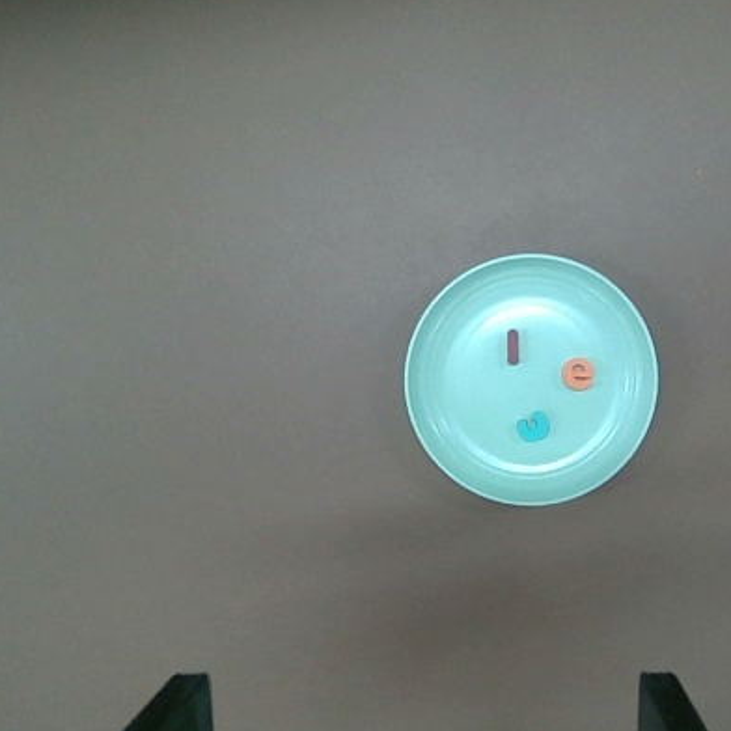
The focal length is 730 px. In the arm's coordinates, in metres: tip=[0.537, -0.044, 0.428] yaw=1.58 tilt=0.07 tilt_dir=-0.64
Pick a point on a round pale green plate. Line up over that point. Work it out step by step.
Round pale green plate: at (474, 401)
Spot straight below the gripper: (484, 414)
Offset right in the image ≈ -0.008 m
Offset up in the image ≈ 0.010 m
Image right, in the arm's axes = (cos(yaw), sin(yaw)) = (cos(1.58), sin(1.58)) = (-0.009, 1.000)
Image up, in the arm's axes = (-sin(yaw), cos(yaw)) = (-1.000, -0.009)
Move = offset right × image right + offset up × image up = -0.008 × (-0.009, 1.000) + 0.010 × (-1.000, -0.009) = (-0.010, -0.008) m
Goal = tip + move = (0.537, -0.044) + (-0.010, -0.008) = (0.527, -0.052) m
Length of the move = √((-0.010)² + (-0.008)²) = 0.013 m
Lined up before the move (within 0.02 m)? 0.013 < 0.02, so yes
